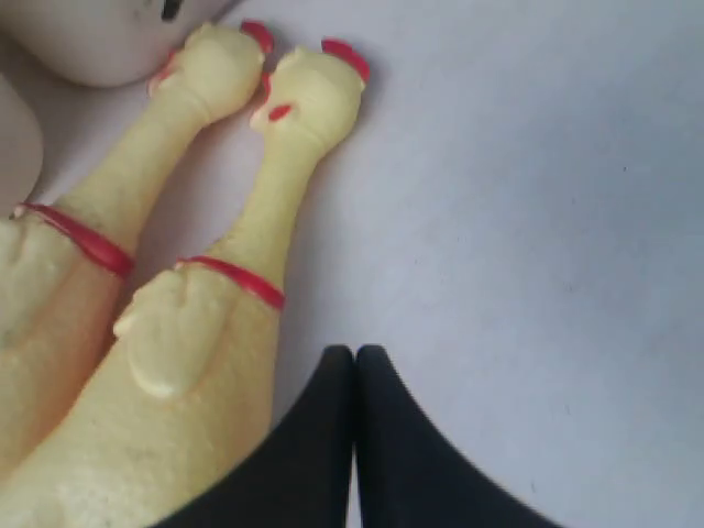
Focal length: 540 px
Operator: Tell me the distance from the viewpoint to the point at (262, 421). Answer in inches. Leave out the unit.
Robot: 8.4
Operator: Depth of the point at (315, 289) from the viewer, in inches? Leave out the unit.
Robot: 11.1
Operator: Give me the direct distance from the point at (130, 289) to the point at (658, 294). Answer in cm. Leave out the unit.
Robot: 27.4
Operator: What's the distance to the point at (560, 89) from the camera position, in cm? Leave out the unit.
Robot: 32.2
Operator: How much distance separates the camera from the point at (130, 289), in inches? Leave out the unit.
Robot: 11.0
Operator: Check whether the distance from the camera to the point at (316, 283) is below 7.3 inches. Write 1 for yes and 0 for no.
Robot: 0
